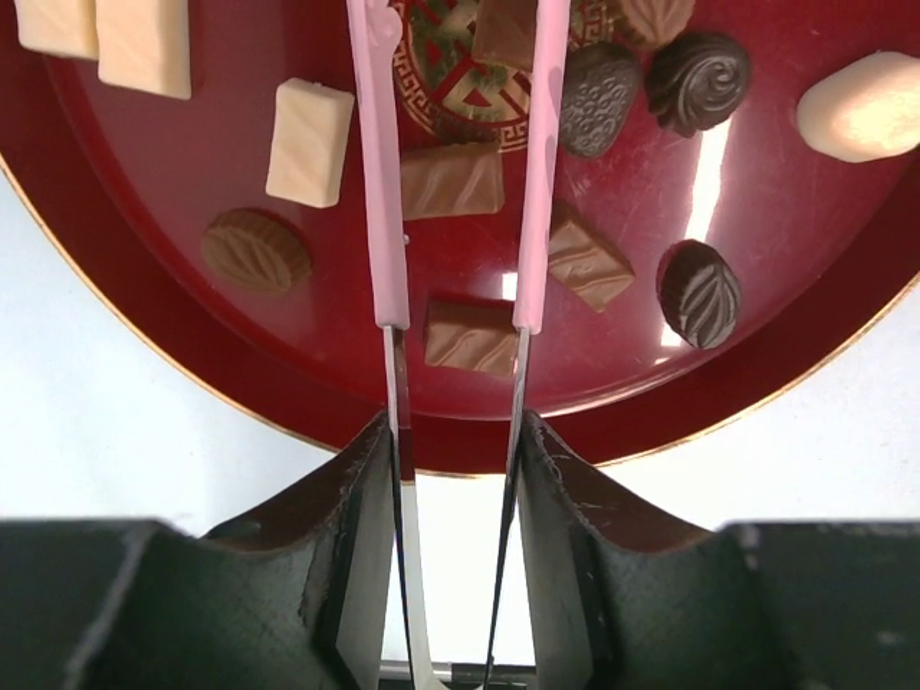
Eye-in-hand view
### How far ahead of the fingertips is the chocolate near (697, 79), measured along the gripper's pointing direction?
about 77 mm

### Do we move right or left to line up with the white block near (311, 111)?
left

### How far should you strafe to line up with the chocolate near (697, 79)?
right: 68 mm

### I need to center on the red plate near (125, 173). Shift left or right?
left

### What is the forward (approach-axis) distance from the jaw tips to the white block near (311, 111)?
about 78 mm

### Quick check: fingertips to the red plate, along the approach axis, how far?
about 85 mm

